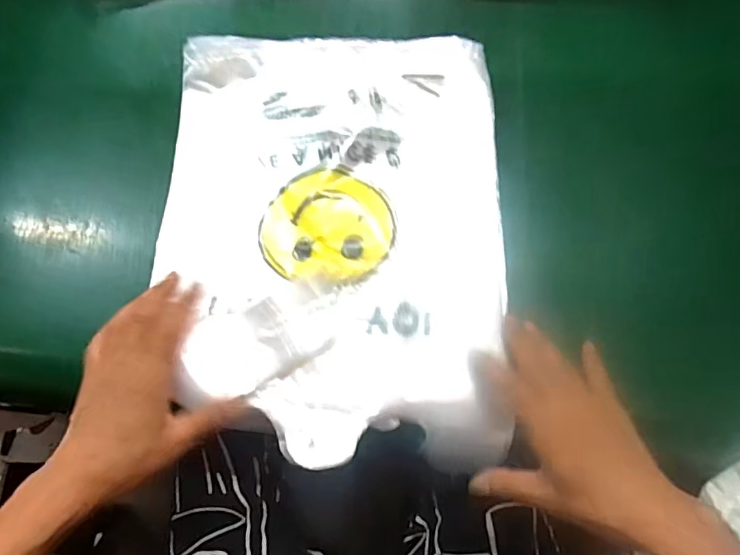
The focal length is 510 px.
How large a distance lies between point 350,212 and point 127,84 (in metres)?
0.269

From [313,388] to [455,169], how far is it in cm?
23.5

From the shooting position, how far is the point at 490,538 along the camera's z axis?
1.533 ft

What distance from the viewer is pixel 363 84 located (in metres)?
0.474

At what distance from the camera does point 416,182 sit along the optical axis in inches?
18.50

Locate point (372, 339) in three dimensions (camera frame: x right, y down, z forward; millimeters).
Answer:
(2, 52, 423)

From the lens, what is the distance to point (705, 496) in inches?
16.92

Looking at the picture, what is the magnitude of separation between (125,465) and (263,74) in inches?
14.42

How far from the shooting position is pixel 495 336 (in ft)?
1.421

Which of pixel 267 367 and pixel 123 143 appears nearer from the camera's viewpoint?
pixel 267 367

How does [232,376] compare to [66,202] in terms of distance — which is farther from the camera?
[66,202]

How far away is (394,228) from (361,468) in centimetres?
32.5

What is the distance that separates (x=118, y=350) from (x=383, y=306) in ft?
0.680

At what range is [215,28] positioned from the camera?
1.744ft

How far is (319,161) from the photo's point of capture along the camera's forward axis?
0.467 m

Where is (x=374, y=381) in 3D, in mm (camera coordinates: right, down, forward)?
(3, 84, 412)

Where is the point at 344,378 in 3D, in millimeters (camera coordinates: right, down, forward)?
(-21, 82, 411)

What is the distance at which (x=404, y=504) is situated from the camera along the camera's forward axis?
60.3 centimetres

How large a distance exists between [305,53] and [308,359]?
289 millimetres

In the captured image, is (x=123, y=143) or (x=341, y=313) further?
(x=123, y=143)

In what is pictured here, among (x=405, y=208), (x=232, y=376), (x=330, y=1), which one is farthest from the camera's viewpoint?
(x=330, y=1)

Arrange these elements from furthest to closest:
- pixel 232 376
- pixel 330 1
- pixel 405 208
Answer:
1. pixel 330 1
2. pixel 405 208
3. pixel 232 376

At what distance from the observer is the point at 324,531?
1.937 ft
